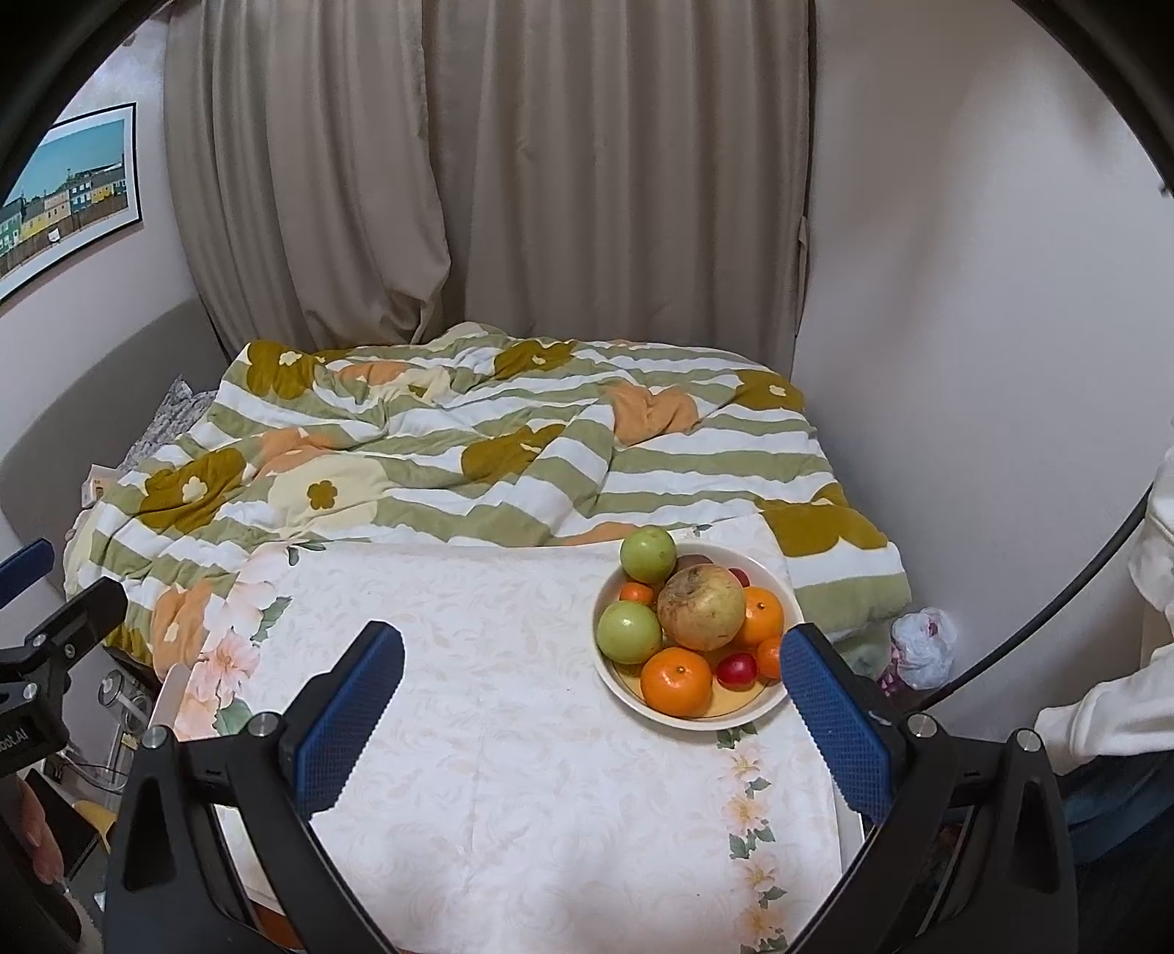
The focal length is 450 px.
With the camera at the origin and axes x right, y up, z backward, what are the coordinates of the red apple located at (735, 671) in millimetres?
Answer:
(126, -144, -350)
